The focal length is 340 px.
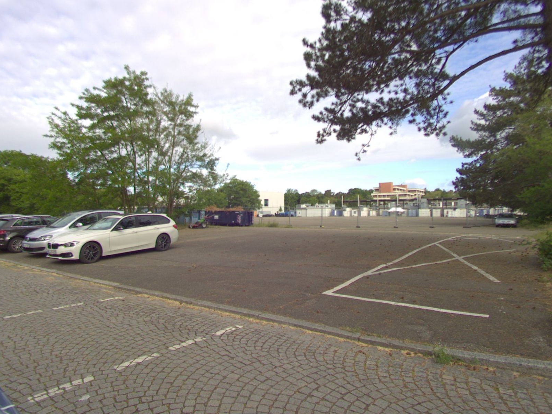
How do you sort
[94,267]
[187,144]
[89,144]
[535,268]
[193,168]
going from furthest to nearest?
[187,144], [193,168], [89,144], [94,267], [535,268]

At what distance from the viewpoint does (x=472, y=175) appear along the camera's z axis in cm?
4011

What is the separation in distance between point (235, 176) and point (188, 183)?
3658 millimetres

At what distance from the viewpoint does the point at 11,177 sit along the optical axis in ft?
229

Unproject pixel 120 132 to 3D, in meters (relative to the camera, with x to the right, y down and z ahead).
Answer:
(-9.43, -4.38, 20.20)

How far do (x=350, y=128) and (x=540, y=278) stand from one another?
679 centimetres

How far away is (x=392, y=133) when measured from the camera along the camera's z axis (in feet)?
40.3

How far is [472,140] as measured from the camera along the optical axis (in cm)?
4336

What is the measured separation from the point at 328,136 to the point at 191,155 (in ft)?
51.0

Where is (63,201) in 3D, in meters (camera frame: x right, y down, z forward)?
(-11.66, -0.31, 18.10)

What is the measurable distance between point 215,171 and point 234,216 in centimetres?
940

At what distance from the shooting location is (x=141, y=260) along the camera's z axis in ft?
35.0

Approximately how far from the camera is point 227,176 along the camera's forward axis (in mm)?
25326

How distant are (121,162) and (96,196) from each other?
2.67 meters

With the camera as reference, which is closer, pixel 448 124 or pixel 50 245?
pixel 50 245

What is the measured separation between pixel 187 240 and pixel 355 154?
29.9ft

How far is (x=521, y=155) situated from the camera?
33.7 m

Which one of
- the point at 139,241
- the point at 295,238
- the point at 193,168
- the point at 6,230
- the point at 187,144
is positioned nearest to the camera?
the point at 139,241

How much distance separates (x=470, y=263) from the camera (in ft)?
30.7

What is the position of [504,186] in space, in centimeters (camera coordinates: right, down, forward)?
(2931, -261, 4647)

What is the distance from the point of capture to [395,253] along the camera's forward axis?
11284mm

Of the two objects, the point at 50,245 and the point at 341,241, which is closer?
the point at 50,245

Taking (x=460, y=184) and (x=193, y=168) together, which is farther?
(x=460, y=184)
